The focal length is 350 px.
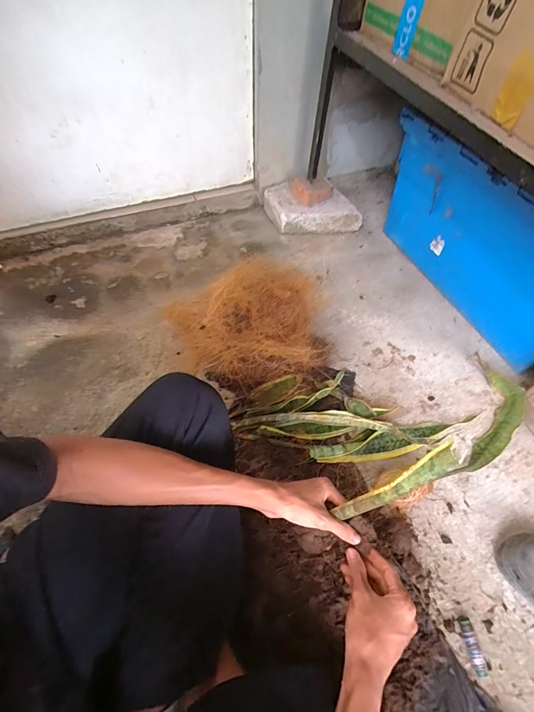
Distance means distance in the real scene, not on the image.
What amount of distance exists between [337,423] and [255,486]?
0.281 m

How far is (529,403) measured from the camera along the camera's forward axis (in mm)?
665

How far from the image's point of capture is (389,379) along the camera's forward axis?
74.8 cm

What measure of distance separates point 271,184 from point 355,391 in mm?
707

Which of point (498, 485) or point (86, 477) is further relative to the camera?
point (498, 485)

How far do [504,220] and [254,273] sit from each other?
19.83 inches

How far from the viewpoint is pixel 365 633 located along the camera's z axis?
0.363 m

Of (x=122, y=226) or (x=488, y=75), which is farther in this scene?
(x=122, y=226)

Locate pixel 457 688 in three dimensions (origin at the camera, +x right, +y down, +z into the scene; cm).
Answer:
(25.0, 43.8, 46.1)

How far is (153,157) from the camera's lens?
3.319ft

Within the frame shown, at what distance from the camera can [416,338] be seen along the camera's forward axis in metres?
0.806

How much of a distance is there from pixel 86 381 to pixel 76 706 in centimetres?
52.5

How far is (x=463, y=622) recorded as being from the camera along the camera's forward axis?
0.505 meters

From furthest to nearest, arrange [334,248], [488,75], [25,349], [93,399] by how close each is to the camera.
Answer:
[334,248] → [25,349] → [93,399] → [488,75]

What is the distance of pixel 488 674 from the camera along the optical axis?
1.563ft

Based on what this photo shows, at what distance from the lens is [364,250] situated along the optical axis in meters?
0.984

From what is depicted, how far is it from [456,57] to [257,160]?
583 mm

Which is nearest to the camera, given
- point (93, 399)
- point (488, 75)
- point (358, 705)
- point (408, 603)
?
point (358, 705)

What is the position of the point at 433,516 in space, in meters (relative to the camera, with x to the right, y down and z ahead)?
(0.282, 0.272, 0.592)

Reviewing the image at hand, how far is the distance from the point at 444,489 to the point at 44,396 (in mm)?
802

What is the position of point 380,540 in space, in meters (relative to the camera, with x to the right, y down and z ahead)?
(0.180, 0.293, 0.555)

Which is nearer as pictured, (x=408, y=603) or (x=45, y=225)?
(x=408, y=603)

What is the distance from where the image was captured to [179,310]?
0.818m
